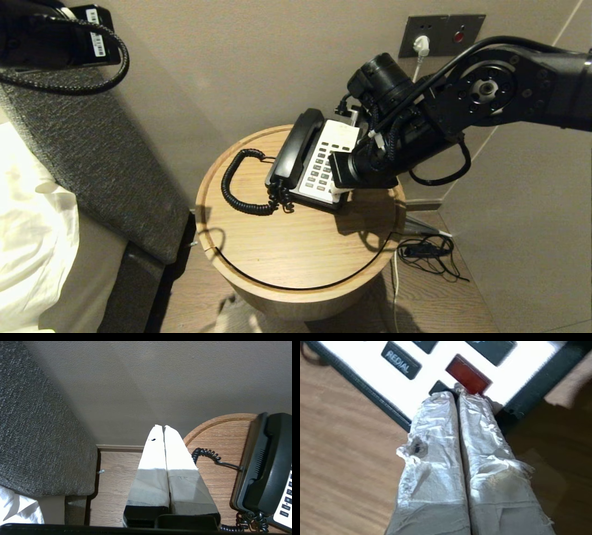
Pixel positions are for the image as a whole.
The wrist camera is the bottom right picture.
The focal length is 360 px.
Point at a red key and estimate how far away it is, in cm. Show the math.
Location: (467, 375)
Edges: (450, 362), (485, 391)
Apparent size = sqrt((485 - 450)^2 + (391 - 362)^2) = 45 px
Real size: about 1.5 cm
Depth = focal length * real size / apparent size = 360 * 1.5 / 45 = 12.0 cm
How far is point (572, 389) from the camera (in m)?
0.14
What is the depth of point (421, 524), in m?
0.08
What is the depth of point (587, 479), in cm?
14.8
